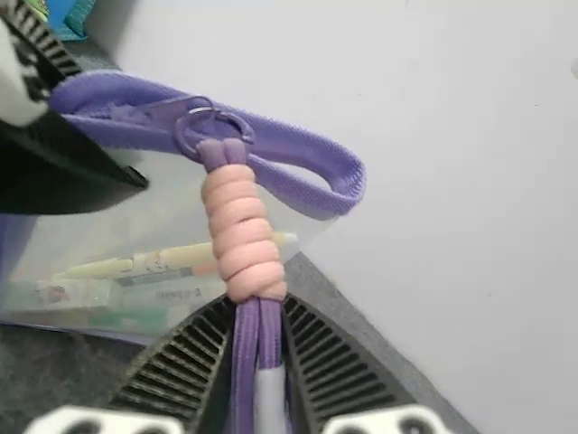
**How far apart are the spot at pixel column 239, row 264 and the spot at pixel column 328, row 53 in real space, point to point?**
The distance of the spot at pixel column 239, row 264 from the spot at pixel column 328, row 53 is about 403mm.

**Now find how far the spot at pixel column 72, row 19 is from the spot at pixel column 109, row 22.**
The distance of the spot at pixel column 109, row 22 from the spot at pixel column 72, row 19 is about 58mm.

**Let me check the distance from the spot at pixel column 268, row 38 to the spot at pixel column 480, row 51.**
Straight-line distance, the spot at pixel column 268, row 38 to the spot at pixel column 480, row 51: 233mm.

**For the spot at pixel column 268, row 38 and the spot at pixel column 480, row 51, how much farther from the camera is the first?**
The camera's distance to the spot at pixel column 268, row 38 is greater than its distance to the spot at pixel column 480, row 51 by 79mm.

**Check which of the spot at pixel column 243, row 350 and the spot at pixel column 109, row 22 is farther from the camera.**
When the spot at pixel column 243, row 350 and the spot at pixel column 109, row 22 are compared by camera distance, the farther is the spot at pixel column 109, row 22.

**depth from camera for the spot at pixel column 72, row 19**
The camera is separated from the spot at pixel column 72, row 19 by 499mm.

**the depth at the spot at pixel column 328, row 53?**
The distance between the lens and the spot at pixel column 328, row 53 is 460mm.

**Can you tell how far the spot at pixel column 239, row 264 is from the camera?**
The picture puts the spot at pixel column 239, row 264 at a depth of 111mm.

